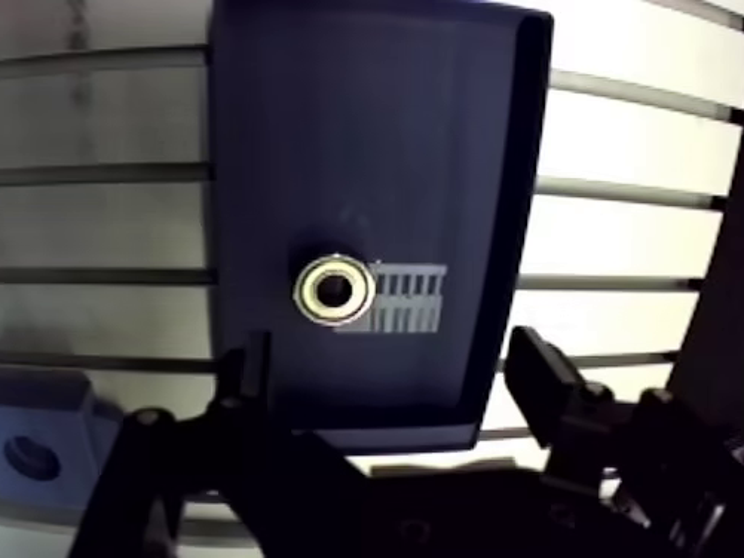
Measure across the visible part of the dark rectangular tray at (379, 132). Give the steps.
True size: about 13.3 cm
Edges: (211, 227), (526, 227)
Size in pixels = 526 - 211 = 315 px
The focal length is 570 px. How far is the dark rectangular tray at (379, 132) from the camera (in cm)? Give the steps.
Distance from the camera = focal length * true size / size in pixels = 570 * 13.3 / 315 = 24.1 cm
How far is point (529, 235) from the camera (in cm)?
25.2
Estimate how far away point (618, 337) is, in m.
0.28
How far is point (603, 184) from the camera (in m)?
0.25
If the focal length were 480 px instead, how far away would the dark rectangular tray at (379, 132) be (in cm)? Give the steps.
Distance from the camera = focal length * true size / size in pixels = 480 * 13.3 / 315 = 20.3 cm
